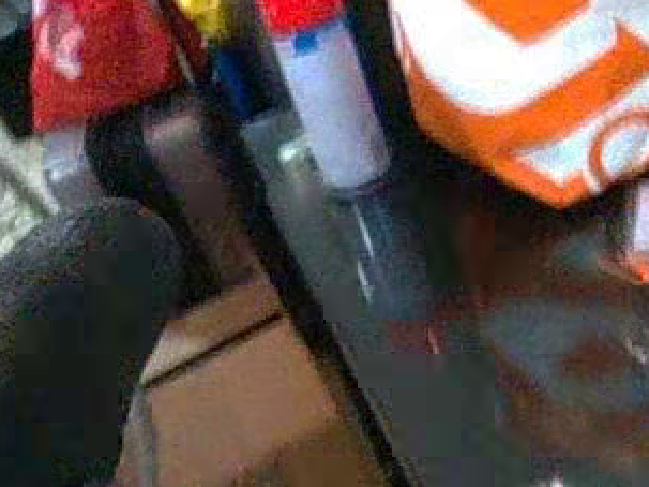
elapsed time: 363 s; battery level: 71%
Range to the point at column 311, row 428?
Answer:
98.8 cm
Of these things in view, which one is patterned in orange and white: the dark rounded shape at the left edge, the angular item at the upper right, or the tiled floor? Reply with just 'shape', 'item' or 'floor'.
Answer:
Item
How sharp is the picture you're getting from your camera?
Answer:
Blurry and grainy
Please report the distance between the lens and the point at column 142, row 249.
Answer:
9.8 cm
Range to the point at column 635, row 408?
Answer:
43.4 cm
Looking at this photo, would you say the point at column 551, row 294 is nearer to the camera than the point at column 320, row 76? Write 1 for yes and 0 for no.
Answer:
1
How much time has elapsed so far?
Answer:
363 seconds have elapsed.
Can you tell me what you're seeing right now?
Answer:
I see a white cylindrical object with a red top on a dark, shiny surface, with an orange and white item to its right, a red object at the upper left, tan flooring below and a dark rounded shape at the left edge.
